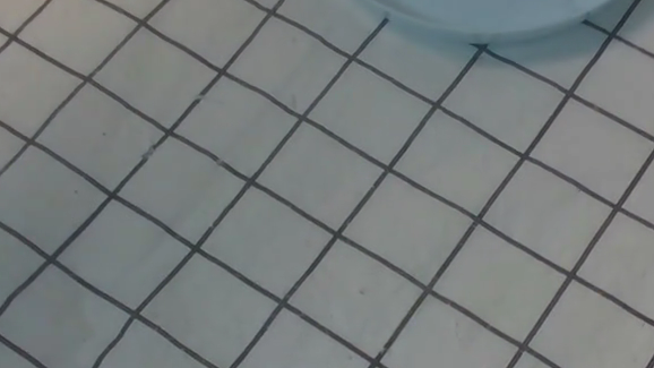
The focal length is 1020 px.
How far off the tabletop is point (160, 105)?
0 millimeters
